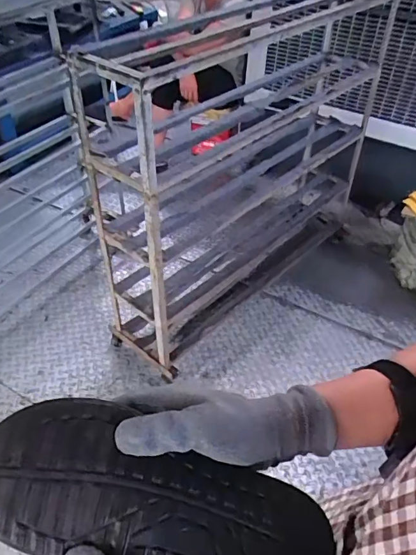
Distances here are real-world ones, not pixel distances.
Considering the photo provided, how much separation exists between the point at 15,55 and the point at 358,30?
177.4cm

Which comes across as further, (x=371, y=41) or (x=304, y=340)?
(x=371, y=41)

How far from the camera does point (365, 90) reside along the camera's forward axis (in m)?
2.192

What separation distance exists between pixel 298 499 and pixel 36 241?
2.082 metres

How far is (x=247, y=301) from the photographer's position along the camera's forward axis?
2048 millimetres

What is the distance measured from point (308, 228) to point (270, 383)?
944 mm

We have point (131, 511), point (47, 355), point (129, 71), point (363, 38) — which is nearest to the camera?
point (131, 511)

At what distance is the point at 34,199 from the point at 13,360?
782 mm

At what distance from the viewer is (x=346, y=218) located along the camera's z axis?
249.4 centimetres

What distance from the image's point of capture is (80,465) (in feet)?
1.039

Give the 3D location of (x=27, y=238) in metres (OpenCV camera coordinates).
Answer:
(-0.860, -0.185, 2.147)

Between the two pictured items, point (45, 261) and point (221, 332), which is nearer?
point (221, 332)

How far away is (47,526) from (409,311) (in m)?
1.984

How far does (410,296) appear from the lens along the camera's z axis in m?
2.114

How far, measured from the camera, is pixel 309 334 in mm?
1865

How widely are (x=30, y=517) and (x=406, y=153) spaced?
2422 mm

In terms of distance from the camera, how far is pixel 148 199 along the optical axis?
45.40 inches

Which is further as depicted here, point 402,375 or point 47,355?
point 47,355

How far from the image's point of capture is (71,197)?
7.515ft

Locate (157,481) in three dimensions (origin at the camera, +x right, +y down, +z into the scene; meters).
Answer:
(-0.037, 0.148, 0.321)

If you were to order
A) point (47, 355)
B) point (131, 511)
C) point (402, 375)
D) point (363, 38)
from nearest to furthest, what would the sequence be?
point (131, 511) → point (402, 375) → point (47, 355) → point (363, 38)

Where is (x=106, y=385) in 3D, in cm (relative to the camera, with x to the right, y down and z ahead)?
(-37.2, 39.9, 164.4)

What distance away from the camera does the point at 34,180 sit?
6.657 feet
